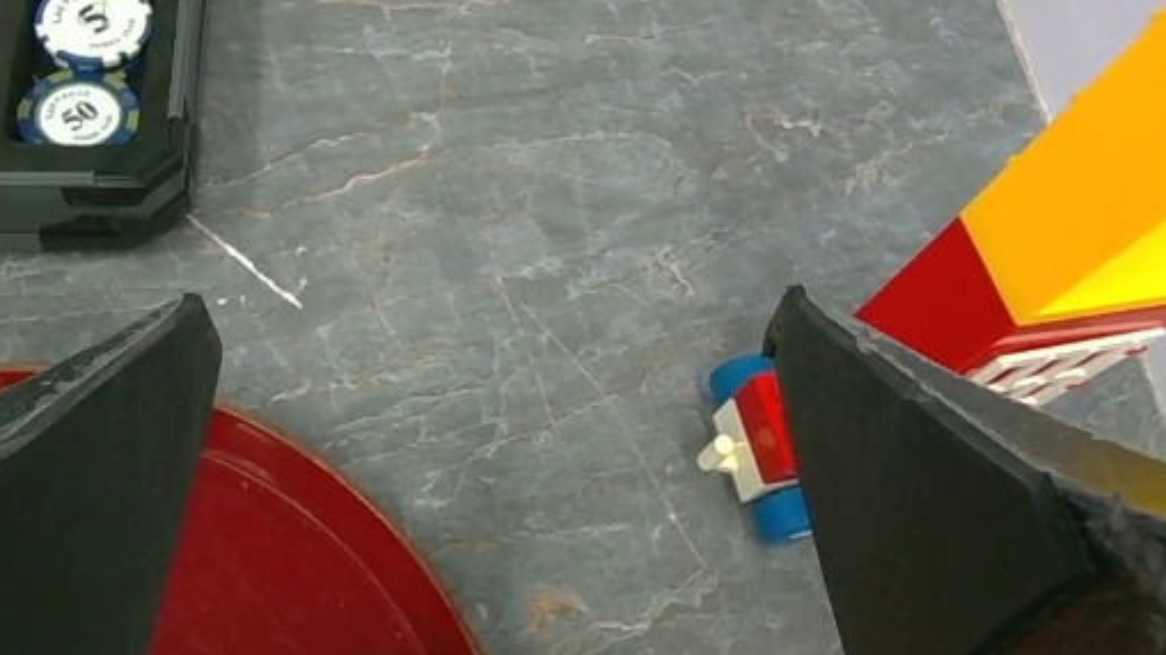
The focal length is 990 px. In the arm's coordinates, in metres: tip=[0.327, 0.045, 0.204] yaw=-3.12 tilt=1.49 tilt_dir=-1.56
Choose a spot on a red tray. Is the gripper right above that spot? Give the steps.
Red tray: at (303, 592)
Spot straight below the gripper: (396, 604)
Error right in the picture ≈ -0.028 m
Error up in the picture ≈ 0.003 m
Picture right, in the arm's axes = (cos(yaw), sin(yaw)) = (cos(-3.12), sin(-3.12)) = (-1.000, -0.022)
Picture up, in the arm's axes = (-sin(yaw), cos(yaw)) = (0.022, -1.000)
Move = error right * picture right + error up * picture up = -0.028 * (-1.000, -0.022) + 0.003 * (0.022, -1.000) = (0.028, -0.002) m
Goal = tip + move = (0.327, 0.045) + (0.028, -0.002) = (0.355, 0.043) m
Distance to move = sqrt(0.028^2 + (-0.002)^2) = 0.028 m
Lined up (within 0.02 m)? 0.028 >= 0.02, so no
